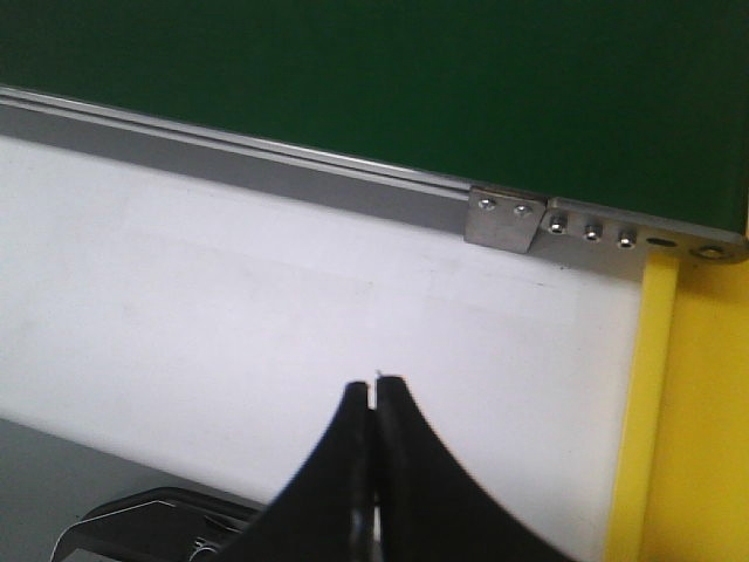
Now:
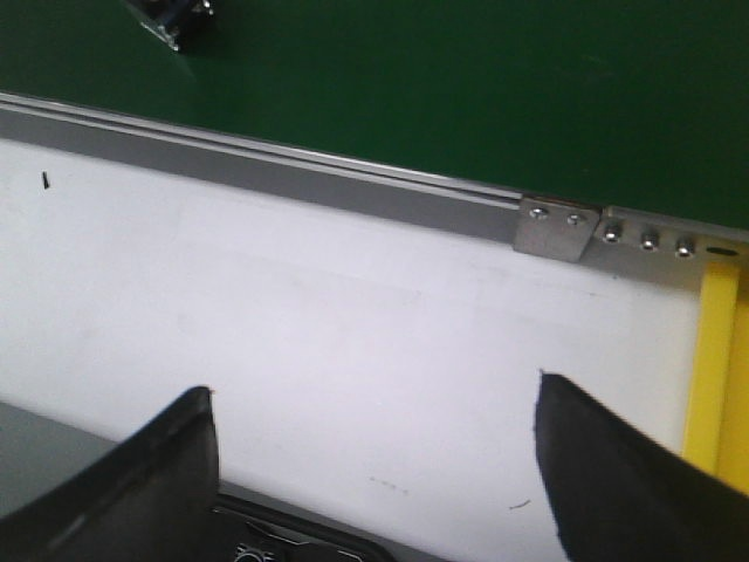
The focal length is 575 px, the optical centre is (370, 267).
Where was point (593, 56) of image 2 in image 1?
[542, 51]
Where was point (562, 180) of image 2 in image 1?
[511, 172]
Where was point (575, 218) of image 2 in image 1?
[521, 209]
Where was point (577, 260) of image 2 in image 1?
[526, 251]
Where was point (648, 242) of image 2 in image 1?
[592, 233]
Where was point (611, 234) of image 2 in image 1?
[556, 225]
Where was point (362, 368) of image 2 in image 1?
[315, 358]
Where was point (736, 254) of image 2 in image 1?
[675, 245]
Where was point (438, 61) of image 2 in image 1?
[391, 52]
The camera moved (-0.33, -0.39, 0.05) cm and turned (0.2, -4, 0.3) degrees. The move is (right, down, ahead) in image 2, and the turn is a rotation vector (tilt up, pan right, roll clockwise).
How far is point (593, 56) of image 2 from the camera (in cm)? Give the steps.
In image 1: (542, 51)
Lens distortion: small
Without the rotation = (542, 51) rotated by (-0.2, 4, -0.3) degrees = (585, 47)
Parallax in y = 47 − 56 = -9 px, too small to triangulate
Depth ≈ 26.1 cm
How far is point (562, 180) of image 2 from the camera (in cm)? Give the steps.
In image 1: (511, 172)
Lens distortion: small
Without the rotation = (511, 172) rotated by (-0.2, 4, -0.3) degrees = (554, 171)
Parallax in y = 171 − 180 = -9 px, too small to triangulate
Depth ≈ 24.7 cm
